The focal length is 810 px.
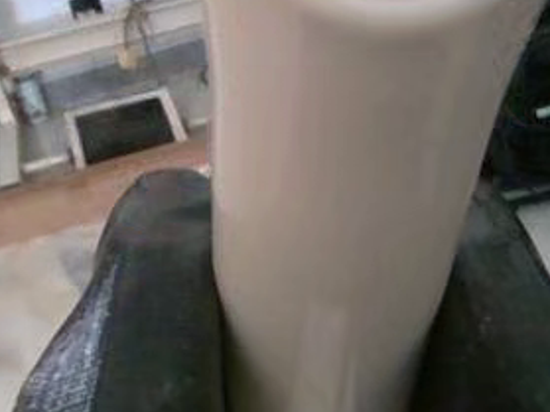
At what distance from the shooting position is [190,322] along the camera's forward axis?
0.069 meters

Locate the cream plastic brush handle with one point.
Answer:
(347, 81)

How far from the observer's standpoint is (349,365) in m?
0.072

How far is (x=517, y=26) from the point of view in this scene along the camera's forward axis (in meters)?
0.064

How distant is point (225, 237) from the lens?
0.068 meters

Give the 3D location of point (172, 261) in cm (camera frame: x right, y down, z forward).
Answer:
(-0.9, 0.5, 7.3)

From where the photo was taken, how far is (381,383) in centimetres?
7.3

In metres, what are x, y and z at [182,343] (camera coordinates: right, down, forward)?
(-0.008, 0.011, 0.067)

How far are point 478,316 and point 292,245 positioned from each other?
0.017 m

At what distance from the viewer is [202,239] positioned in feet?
0.246

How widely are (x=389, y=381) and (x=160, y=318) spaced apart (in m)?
0.021

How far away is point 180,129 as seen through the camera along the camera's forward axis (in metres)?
1.638

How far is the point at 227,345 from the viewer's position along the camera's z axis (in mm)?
75
